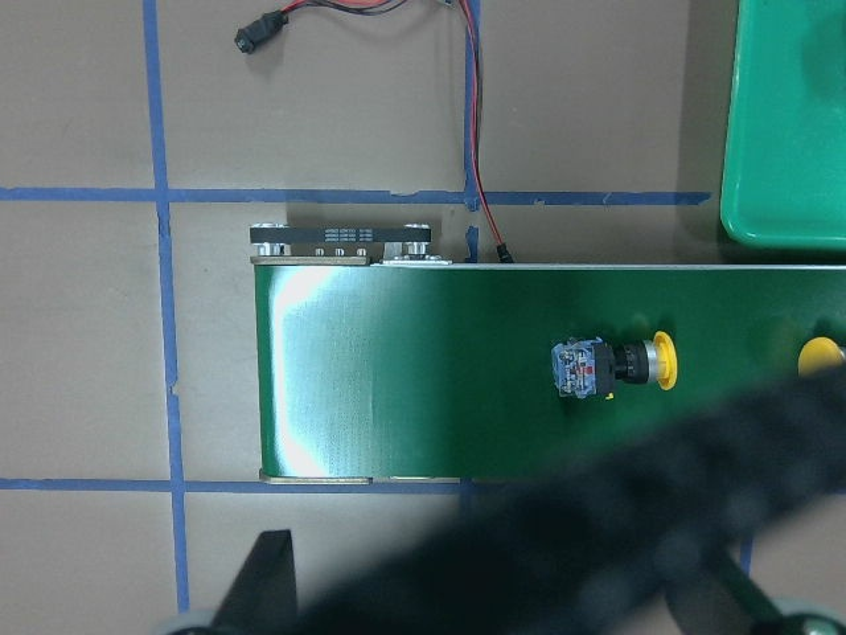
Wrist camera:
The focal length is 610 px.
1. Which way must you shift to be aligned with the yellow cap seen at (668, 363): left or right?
right
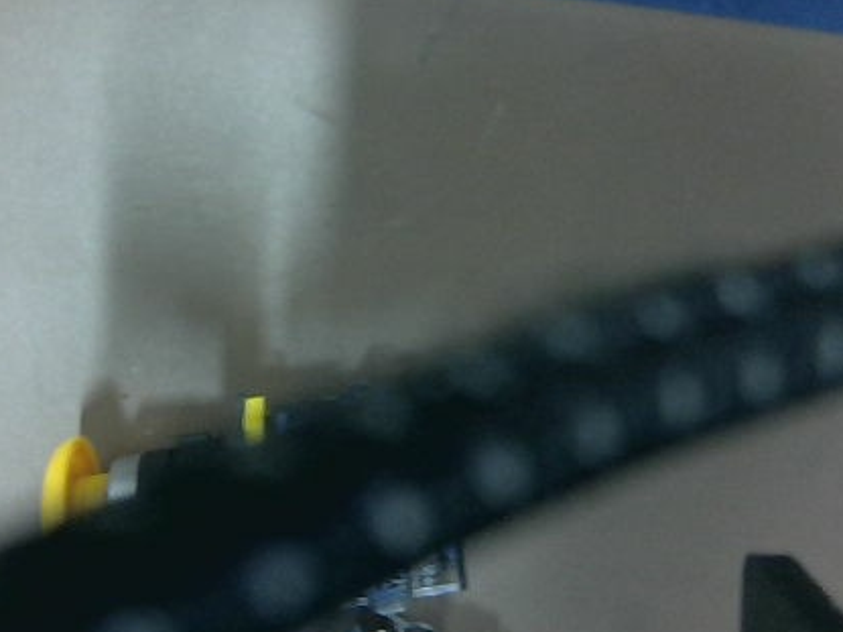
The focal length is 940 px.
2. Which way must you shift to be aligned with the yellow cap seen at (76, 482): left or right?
left
